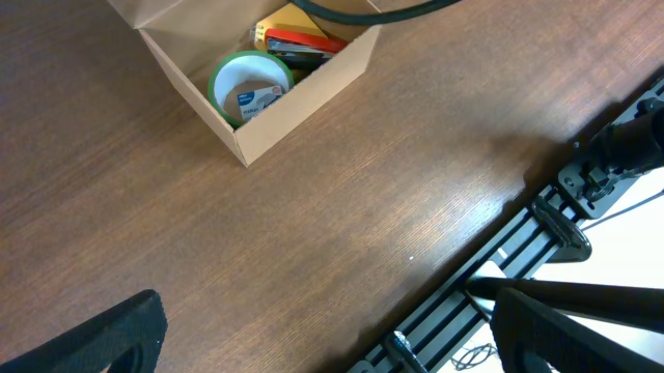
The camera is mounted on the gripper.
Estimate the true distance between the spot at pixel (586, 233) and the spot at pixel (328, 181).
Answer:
About 32.8 centimeters.
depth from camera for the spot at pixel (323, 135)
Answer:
About 40.1 centimeters.
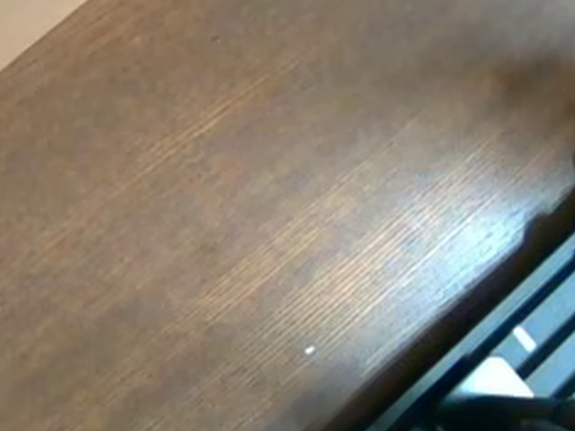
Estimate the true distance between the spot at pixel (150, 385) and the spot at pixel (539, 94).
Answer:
About 26.2 centimeters.
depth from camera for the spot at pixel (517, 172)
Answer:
About 44.8 centimeters.
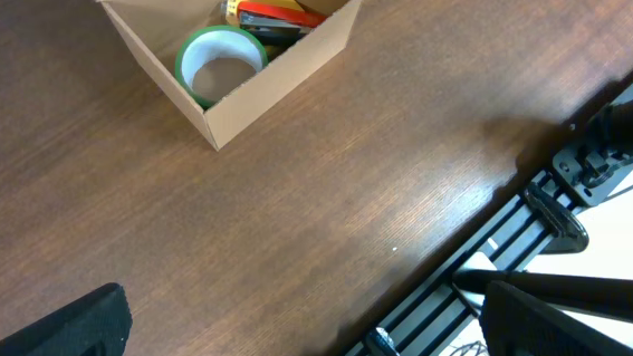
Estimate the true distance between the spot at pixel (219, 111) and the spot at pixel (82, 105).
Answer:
About 18.5 centimeters.
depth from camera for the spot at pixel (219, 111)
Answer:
About 29.2 centimeters.
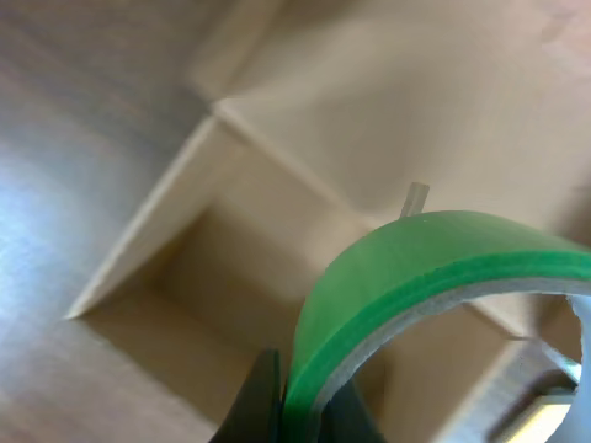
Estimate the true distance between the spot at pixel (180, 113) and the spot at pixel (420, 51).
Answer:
About 18.4 centimeters.
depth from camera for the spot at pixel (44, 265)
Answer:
About 31.7 centimeters.
